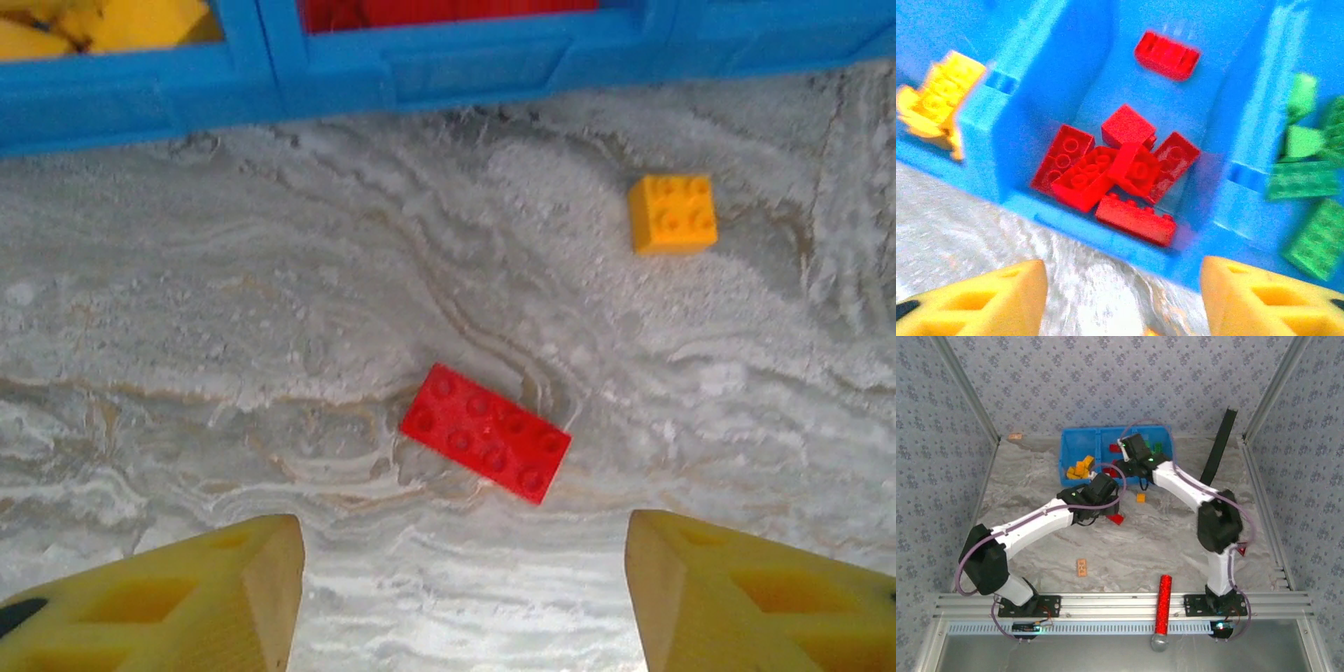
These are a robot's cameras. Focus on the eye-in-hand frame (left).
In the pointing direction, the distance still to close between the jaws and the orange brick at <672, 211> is 17.6 centimetres.
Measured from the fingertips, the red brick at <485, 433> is 12.6 centimetres away.
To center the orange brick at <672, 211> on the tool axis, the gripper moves 9.3 centimetres to the right and 1.7 centimetres up.
